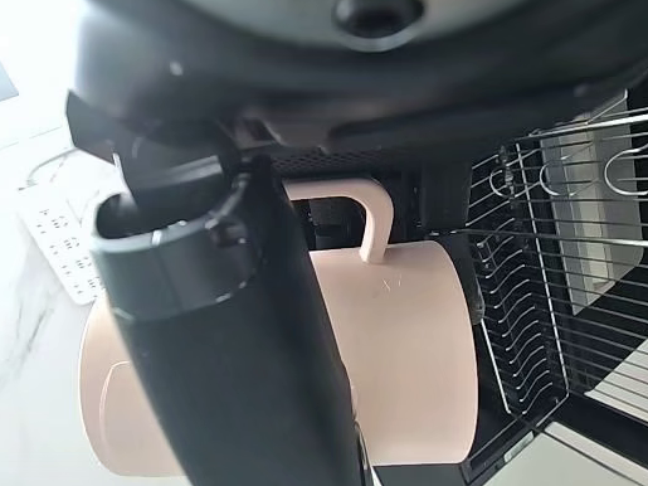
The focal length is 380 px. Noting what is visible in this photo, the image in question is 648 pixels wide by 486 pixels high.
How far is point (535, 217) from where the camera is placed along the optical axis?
17.84 inches

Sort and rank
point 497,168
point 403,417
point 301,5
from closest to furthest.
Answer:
point 301,5, point 403,417, point 497,168

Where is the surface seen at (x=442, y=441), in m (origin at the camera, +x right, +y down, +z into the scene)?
(0.035, 0.058, 0.106)

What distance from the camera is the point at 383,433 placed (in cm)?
10.3

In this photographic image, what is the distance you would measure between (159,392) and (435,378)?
7.6 cm

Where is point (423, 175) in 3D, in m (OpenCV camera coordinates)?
(0.032, -0.021, 0.123)

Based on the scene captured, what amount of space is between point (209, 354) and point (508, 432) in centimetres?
56.2

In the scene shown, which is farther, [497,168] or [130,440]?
[497,168]

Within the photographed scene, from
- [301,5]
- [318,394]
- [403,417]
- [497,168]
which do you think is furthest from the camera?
[497,168]

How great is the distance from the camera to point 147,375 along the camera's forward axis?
60 millimetres

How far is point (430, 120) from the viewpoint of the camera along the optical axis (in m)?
0.053

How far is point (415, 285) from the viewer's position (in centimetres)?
11.2

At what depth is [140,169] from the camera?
5.7 centimetres

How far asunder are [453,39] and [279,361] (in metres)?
0.052

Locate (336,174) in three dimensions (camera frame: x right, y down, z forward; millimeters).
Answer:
(4, -21, 118)

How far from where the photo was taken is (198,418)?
62mm

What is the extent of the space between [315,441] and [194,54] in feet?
0.211

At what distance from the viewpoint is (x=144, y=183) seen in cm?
5.7

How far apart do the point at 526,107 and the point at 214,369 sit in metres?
0.060

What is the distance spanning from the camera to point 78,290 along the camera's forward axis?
639 millimetres

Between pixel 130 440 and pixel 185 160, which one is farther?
pixel 130 440

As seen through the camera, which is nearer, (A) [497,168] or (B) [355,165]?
(B) [355,165]
